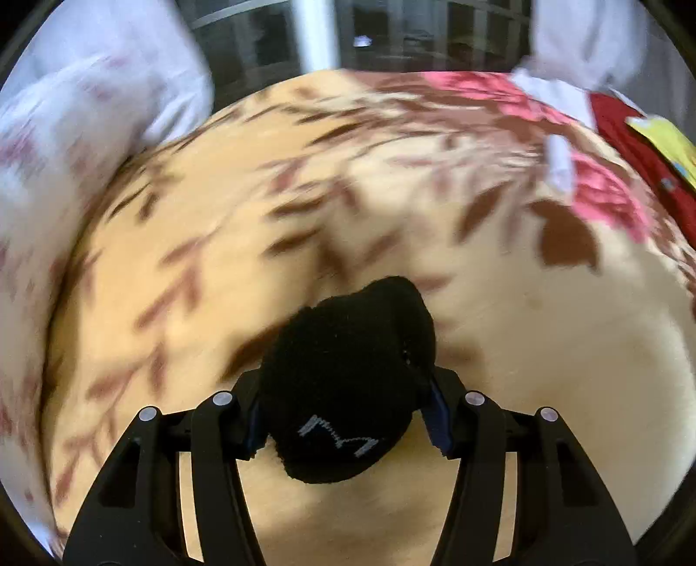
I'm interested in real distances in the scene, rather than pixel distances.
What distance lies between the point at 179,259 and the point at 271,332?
0.337 ft

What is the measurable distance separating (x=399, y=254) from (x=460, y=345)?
0.235 ft

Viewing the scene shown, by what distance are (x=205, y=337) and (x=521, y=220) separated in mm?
258

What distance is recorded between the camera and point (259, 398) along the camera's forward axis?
0.262ft

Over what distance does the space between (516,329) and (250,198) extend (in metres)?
0.226

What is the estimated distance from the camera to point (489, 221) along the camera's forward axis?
192mm

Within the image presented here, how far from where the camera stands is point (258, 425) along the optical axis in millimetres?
75

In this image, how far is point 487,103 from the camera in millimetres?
336

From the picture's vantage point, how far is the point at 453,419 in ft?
0.233

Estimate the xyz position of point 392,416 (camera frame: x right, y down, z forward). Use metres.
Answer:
(0.013, 0.040, 0.073)

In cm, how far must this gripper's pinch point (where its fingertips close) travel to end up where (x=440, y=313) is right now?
6.2

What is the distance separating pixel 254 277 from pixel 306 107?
0.295 metres

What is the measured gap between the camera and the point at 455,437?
65 millimetres

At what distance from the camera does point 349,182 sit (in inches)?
8.40

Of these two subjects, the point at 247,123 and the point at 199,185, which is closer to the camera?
the point at 199,185

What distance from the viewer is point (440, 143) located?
260mm

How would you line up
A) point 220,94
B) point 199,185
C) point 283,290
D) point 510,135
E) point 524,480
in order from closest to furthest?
point 524,480 < point 283,290 < point 199,185 < point 510,135 < point 220,94

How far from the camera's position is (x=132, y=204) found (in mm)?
229

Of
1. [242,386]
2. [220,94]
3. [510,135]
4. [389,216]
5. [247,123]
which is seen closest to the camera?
[242,386]

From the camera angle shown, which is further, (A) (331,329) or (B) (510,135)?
(B) (510,135)

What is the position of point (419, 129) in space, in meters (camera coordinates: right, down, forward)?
(0.086, -0.186, 0.281)

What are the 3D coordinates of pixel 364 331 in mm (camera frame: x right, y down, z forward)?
(5, 15, 83)

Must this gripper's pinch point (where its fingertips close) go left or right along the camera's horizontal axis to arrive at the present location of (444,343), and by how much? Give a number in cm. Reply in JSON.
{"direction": "right", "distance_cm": 5.4}

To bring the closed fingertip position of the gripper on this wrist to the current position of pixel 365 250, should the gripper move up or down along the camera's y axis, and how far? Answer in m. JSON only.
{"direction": "up", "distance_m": 0.056}

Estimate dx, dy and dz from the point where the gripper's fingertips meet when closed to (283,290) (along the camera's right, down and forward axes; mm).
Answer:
(-40, -30, 32)

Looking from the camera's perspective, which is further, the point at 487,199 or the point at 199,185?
the point at 199,185

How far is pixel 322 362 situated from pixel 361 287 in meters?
0.092
